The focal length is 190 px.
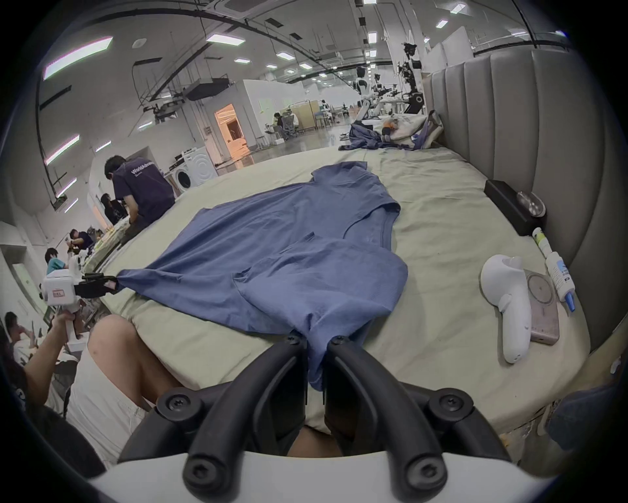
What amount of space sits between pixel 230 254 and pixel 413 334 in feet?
1.066

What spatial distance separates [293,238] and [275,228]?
0.188ft

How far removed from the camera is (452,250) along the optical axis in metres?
0.219

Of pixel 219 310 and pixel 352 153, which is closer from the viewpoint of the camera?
pixel 219 310

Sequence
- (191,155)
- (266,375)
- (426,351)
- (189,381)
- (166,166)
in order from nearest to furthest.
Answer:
(266,375), (426,351), (189,381), (191,155), (166,166)

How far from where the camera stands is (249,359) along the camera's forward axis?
0.180m

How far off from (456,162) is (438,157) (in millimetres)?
67

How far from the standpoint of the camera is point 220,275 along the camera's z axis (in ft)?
0.943

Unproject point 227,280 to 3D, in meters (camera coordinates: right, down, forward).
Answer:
(-0.137, 0.046, 0.275)

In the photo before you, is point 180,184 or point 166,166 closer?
point 180,184

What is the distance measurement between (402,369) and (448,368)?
47 mm

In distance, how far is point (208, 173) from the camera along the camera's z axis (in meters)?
2.837

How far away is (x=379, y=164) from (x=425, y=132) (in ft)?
1.035

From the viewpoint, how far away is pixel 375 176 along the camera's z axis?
1.323 ft

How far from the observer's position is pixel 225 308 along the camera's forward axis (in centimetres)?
23.9

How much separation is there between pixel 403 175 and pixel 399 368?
44.9 cm

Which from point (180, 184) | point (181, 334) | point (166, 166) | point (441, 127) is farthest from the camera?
point (166, 166)

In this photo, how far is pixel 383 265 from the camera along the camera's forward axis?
20.2 centimetres

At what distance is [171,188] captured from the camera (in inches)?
42.57

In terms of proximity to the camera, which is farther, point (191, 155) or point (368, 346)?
point (191, 155)

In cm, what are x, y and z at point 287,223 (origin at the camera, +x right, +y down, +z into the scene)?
(-5.2, -5.5, 36.3)

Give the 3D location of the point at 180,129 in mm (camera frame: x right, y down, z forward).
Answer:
(-5410, -4971, 5195)

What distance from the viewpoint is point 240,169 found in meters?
1.144
